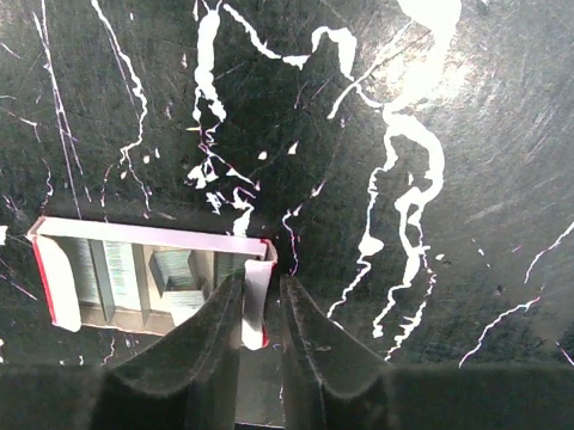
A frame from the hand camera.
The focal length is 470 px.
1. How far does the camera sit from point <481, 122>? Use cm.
11.9 cm
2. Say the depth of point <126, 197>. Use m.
0.134 m
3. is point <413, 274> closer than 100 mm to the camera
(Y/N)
N
